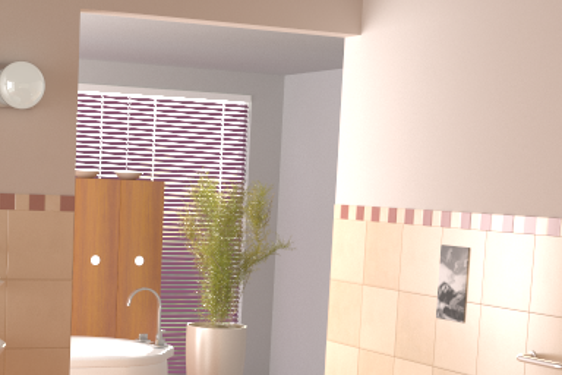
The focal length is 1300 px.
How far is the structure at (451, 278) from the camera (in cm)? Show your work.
Endpoints: (455, 245), (450, 320)
Real span ≈ 27.9 cm
Apparent span = √((455 - 450)² + (320 - 245)²) = 75 px
Distance = focal length × real span / apparent span = 1300 × 27.9 / 75 = 483.6 cm
